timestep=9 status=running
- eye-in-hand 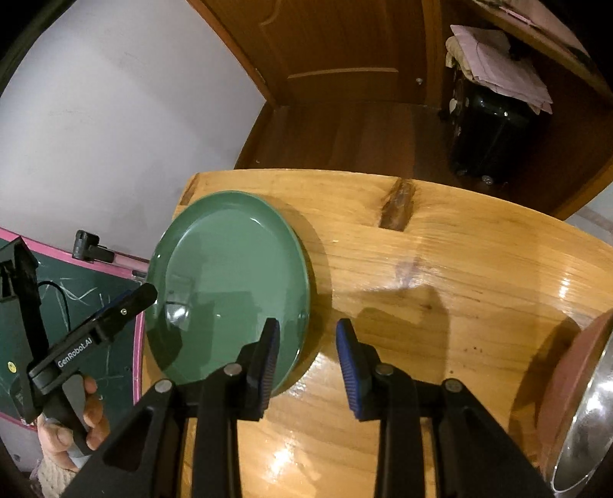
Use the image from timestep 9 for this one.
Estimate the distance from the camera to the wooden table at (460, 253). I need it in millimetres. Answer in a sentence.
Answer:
It's roughly 130 millimetres from the lens.
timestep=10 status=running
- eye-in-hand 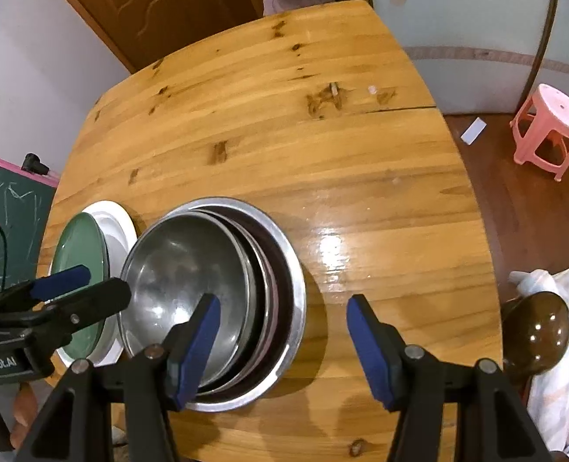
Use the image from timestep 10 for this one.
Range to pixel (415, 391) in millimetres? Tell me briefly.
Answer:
Approximately 59 millimetres.
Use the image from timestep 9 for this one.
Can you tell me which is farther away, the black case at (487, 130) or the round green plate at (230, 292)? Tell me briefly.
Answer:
The black case, by depth.
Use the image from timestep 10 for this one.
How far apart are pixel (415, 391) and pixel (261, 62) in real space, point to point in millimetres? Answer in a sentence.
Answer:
That's roughly 397 millimetres.
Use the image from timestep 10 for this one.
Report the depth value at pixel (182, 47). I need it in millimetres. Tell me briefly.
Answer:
1190 millimetres, roughly.
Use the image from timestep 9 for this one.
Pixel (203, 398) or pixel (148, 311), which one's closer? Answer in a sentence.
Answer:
It looks like pixel (203, 398) is nearer.
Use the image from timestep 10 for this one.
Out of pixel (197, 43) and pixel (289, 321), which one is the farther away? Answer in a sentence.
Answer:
Pixel (197, 43) lies farther out.
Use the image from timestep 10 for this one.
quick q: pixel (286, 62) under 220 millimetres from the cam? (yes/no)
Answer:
no
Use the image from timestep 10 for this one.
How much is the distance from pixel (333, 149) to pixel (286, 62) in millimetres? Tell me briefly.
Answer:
Just about 174 millimetres.
